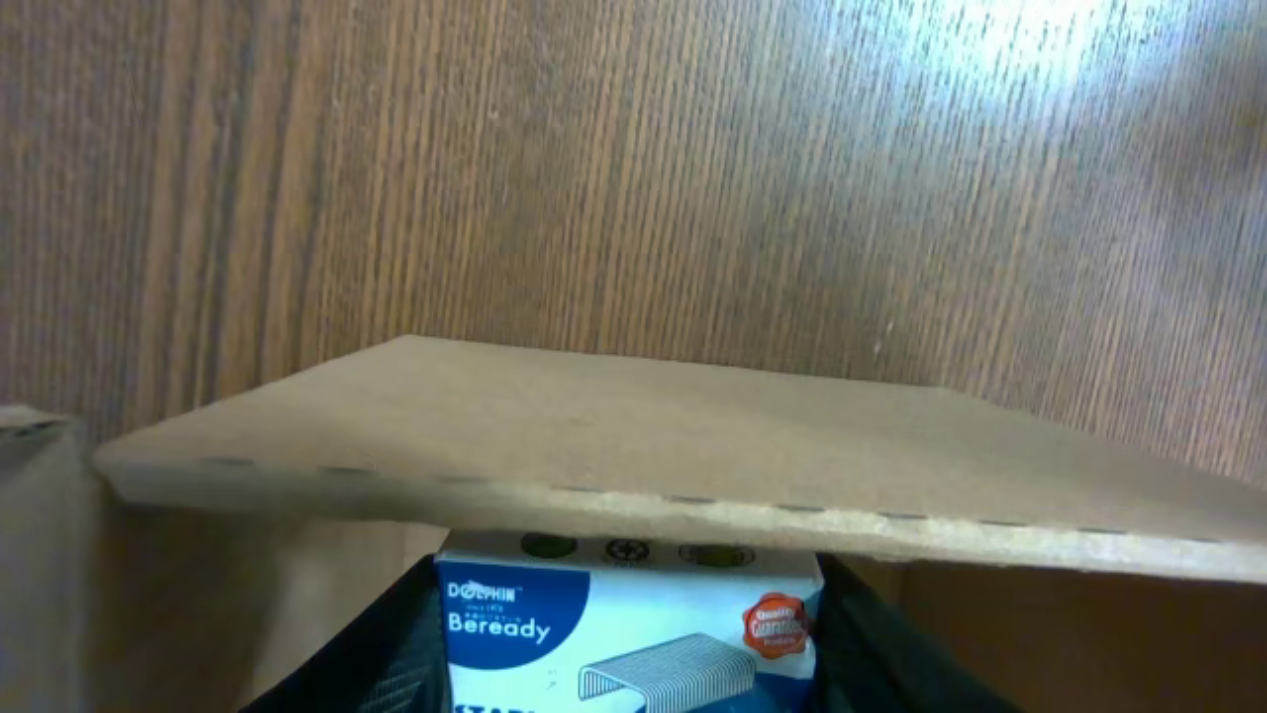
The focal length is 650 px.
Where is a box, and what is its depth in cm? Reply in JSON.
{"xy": [622, 624], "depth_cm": 8.1}
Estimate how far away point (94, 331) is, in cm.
14.7
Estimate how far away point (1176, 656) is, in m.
0.091
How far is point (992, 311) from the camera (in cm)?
16.2
